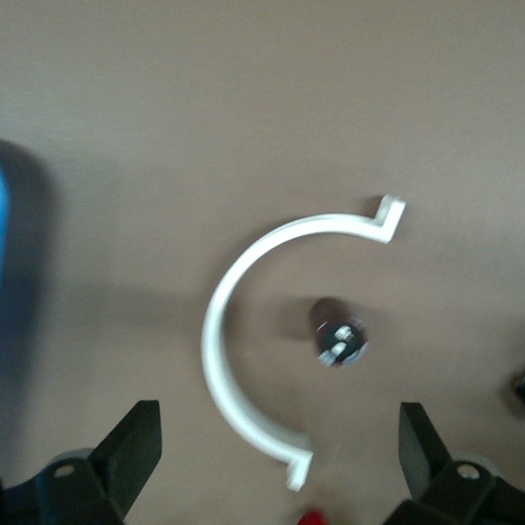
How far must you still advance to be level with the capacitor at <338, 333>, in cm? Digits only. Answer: 7
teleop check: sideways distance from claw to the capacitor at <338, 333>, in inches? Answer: 1 right
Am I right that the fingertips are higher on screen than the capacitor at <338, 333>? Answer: no
